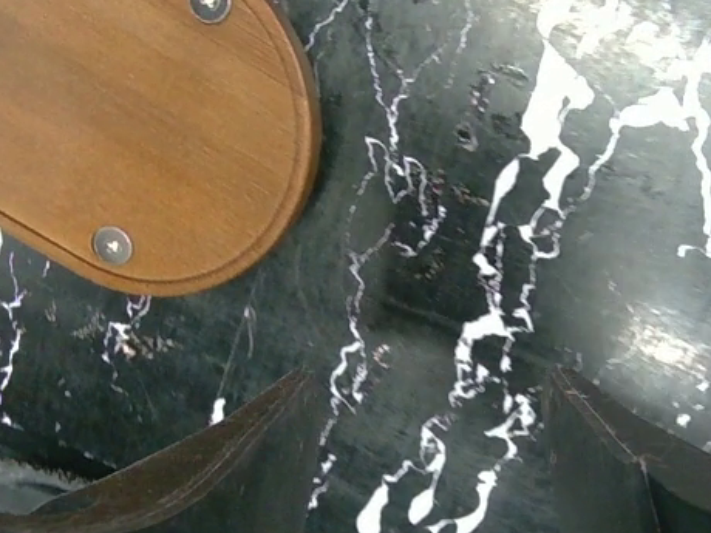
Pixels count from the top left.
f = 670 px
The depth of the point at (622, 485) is 8.5 centimeters.
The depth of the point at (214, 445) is 10.1 centimeters.
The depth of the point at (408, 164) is 21.0 centimeters.
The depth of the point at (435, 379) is 22.5 centimeters.
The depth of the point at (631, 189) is 19.6 centimeters.
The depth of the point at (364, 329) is 22.6 centimeters.
